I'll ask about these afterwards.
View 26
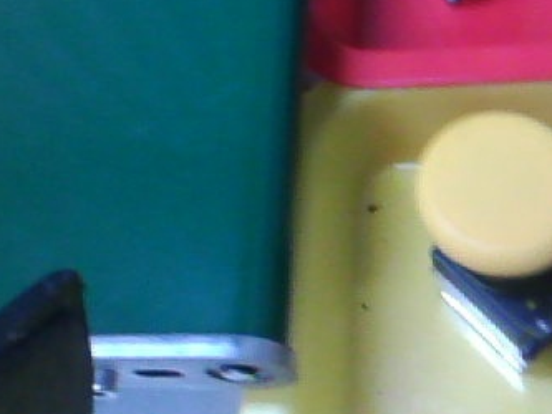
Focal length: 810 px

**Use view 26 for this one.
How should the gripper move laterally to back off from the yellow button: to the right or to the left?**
left

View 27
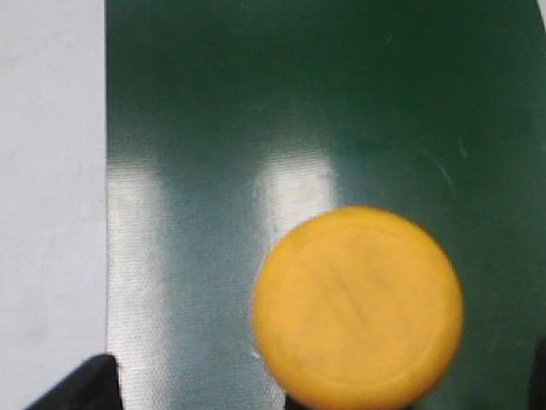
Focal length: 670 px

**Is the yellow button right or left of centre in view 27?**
right

